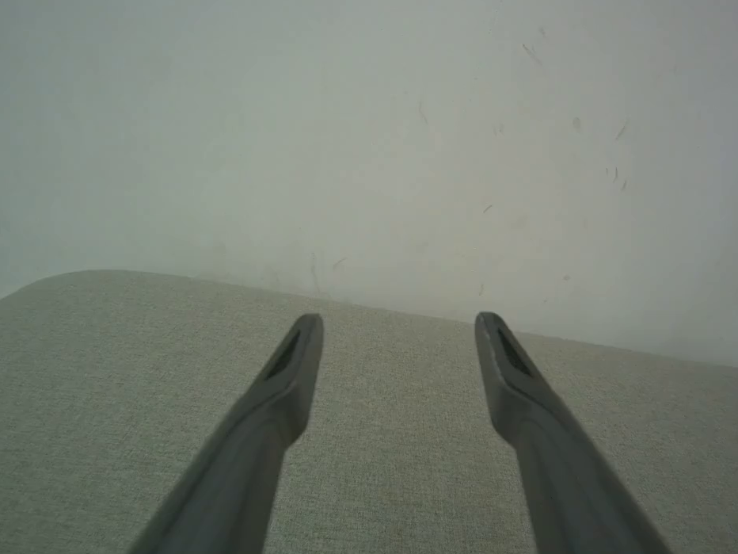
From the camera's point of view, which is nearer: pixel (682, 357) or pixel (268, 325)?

Pixel (268, 325).

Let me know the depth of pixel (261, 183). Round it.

Approx. 22 inches.

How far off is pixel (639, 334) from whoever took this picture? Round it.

Approx. 24 inches.

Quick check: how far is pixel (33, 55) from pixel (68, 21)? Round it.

Approx. 3 inches.

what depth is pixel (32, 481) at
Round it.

Approx. 10 inches.

